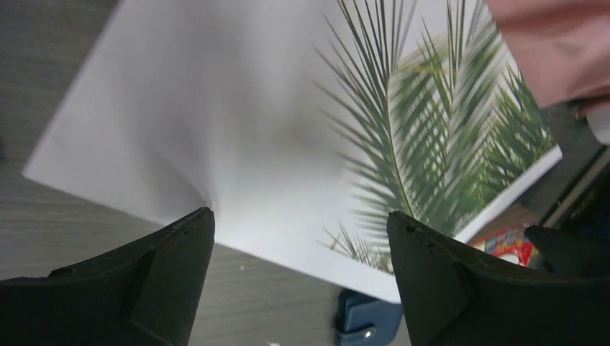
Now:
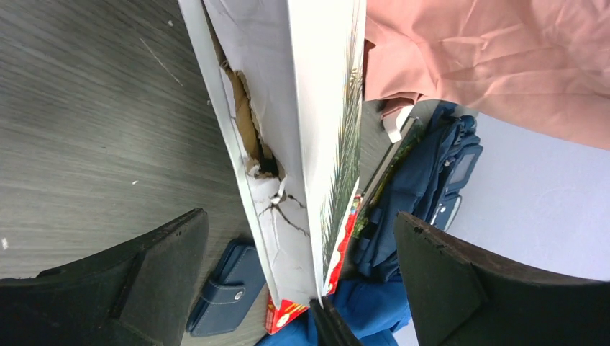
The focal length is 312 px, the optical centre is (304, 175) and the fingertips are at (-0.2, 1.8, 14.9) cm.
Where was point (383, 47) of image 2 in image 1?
[538, 45]
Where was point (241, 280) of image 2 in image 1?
[367, 322]
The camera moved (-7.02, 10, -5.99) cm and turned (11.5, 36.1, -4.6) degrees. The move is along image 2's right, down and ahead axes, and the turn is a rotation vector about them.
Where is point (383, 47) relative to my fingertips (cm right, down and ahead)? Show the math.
Match in image 1: (538, 45)
Lens distortion: small
Without the rotation = (538, 45) rotated by (-11.5, -36.1, 4.6) degrees = (308, 141)
Parallax in y = 141 - 47 = 94 px
Pixels from centre = 141 - 175 = -34 px
Depth = (focal length * move down - pixels from centre * move ahead) / parallax = (312 * 10 - (-34) * (-5.99)) / 94 = (3120 - 203.66) / 94 = 2916.34 / 94 = 31.0 cm
Right of the camera = (x - centre x) * depth / focal length = (383 - 304) * 31.0 / 312 = 7.8 cm
Down from the camera = (y - centre y) * depth / focal length = (47 - 175) * 31.0 / 312 = -12.7 cm
From the fingertips = (right, down, depth) - fingertips = (7.8, -12.7, 31.0) - (-0.2, 1.8, 14.9) = (8.0, -14.5, 16.1) cm
Would closing now pinch that exact spot? no
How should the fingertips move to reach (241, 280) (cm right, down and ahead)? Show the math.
Match in image 1: (367, 322)
Lens distortion: small
Without the rotation = (367, 322) rotated by (-11.5, -36.1, 4.6) degrees = (135, 426)
Parallax in y = 426 - 280 = 146 px
Pixels from centre = 426 - 175 = 251 px
Depth = (focal length * move down - pixels from centre * move ahead) / parallax = (312 * 10 - 251 * (-5.99)) / 146 = (3120 - (-1503.49)) / 146 = 4623.49 / 146 = 31.7 cm
Right of the camera = (x - centre x) * depth / focal length = (241 - 304) * 31.7 / 312 = -6.4 cm
Down from the camera = (y - centre y) * depth / focal length = (280 - 175) * 31.7 / 312 = 10.7 cm
From the fingertips = (right, down, depth) - fingertips = (-6.4, 10.7, 31.7) - (-0.2, 1.8, 14.9) = (-6.2, 8.9, 16.8) cm
Would closing now pinch that exact spot? no
